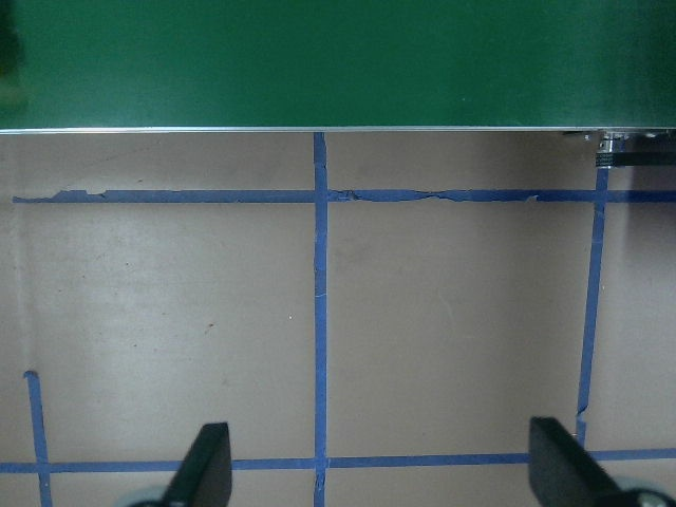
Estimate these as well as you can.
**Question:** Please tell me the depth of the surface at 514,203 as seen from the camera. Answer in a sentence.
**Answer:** In this image, the depth of the surface at 514,203 is roughly 418 millimeters.

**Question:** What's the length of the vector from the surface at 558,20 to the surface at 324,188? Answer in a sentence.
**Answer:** Taking depth into account, the surface at 558,20 and the surface at 324,188 are 205 millimeters apart.

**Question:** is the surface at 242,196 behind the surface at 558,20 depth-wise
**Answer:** yes

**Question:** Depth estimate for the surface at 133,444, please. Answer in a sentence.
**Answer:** The distance from the camera to the surface at 133,444 comes out to 442 millimeters.

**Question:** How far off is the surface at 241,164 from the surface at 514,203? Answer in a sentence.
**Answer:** The estimated distance from the surface at 241,164 to the surface at 514,203 is 232 millimeters.

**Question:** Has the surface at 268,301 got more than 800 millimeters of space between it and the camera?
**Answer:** no

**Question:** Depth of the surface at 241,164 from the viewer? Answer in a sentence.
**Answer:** The surface at 241,164 has a depth from the camera of 403 millimeters.

